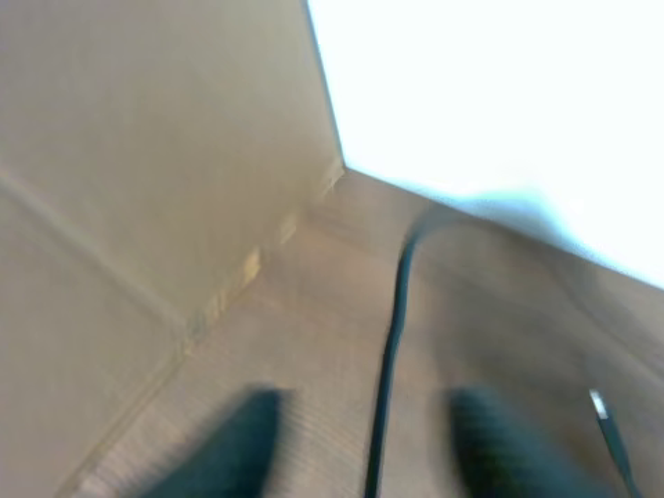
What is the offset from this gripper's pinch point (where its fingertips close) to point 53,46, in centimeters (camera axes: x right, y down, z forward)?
(-13.5, -12.8, 12.2)

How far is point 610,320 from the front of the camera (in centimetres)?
31.1

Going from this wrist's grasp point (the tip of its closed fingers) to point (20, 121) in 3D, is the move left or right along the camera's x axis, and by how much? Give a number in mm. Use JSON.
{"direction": "left", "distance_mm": 151}

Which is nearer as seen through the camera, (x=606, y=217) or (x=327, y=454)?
(x=327, y=454)

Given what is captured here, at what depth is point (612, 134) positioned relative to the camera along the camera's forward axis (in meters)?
0.277

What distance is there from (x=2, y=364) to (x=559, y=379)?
342 mm

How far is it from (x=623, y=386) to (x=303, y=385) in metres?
0.221

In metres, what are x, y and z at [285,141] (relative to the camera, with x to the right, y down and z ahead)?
(-0.037, -0.088, 0.375)

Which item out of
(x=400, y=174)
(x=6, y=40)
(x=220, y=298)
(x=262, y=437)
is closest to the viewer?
(x=262, y=437)

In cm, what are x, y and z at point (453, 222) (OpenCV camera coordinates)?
(10.5, -2.3, 38.3)

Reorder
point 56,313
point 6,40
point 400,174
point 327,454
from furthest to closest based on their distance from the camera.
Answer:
point 400,174 > point 327,454 > point 56,313 > point 6,40

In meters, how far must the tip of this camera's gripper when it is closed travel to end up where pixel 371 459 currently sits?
0.228

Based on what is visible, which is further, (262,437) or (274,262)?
(274,262)

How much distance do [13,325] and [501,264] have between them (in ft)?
1.070

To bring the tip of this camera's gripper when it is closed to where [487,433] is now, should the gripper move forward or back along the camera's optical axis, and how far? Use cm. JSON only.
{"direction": "back", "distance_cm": 2.6}

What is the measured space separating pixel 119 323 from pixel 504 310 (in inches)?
10.81

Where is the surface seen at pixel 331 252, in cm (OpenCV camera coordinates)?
(0.0, 0.3, 39.0)

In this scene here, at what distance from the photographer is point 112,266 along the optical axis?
0.292 meters

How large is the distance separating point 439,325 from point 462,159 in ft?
0.464

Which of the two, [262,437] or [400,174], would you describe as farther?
[400,174]

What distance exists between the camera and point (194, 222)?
13.08 inches

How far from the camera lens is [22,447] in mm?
294

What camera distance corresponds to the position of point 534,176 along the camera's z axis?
34.0 cm

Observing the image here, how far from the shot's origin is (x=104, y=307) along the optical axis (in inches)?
11.80

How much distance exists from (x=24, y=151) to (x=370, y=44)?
238 mm

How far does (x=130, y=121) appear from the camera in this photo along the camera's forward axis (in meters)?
0.262

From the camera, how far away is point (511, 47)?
27.6 centimetres
